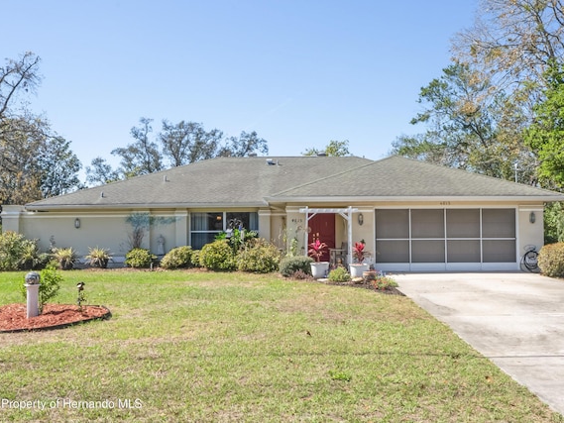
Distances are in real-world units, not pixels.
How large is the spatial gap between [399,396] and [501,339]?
10.1ft

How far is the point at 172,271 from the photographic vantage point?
49.2 ft

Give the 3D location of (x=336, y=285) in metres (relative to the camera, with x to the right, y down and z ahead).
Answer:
(1.47, 2.00, 11.70)

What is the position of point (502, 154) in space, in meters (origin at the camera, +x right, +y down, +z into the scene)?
(13.65, -3.57, 27.06)

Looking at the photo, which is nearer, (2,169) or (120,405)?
(120,405)

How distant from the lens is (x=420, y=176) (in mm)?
16018

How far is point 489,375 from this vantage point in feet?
16.4

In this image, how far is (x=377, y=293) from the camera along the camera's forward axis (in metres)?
10.4

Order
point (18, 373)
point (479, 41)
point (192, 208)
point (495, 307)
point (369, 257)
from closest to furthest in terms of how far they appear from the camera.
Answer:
point (18, 373) < point (495, 307) < point (369, 257) < point (192, 208) < point (479, 41)

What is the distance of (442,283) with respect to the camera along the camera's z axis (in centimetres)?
1204

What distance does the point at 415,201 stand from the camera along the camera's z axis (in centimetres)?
1447

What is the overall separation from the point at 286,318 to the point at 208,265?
25.8 feet

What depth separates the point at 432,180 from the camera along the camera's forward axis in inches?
613

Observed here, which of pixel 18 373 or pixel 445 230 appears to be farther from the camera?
pixel 445 230

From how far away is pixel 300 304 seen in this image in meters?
9.08

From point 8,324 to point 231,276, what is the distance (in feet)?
23.5

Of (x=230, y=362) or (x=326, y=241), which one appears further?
(x=326, y=241)

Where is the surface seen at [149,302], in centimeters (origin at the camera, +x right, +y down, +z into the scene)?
(-283, 194, 922)

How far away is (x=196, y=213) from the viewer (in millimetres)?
17488

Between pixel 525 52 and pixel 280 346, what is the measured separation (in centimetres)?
2200

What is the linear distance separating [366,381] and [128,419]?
2455 millimetres

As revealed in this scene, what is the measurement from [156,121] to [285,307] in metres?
41.4

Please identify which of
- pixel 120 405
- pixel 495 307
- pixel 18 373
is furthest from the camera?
pixel 495 307
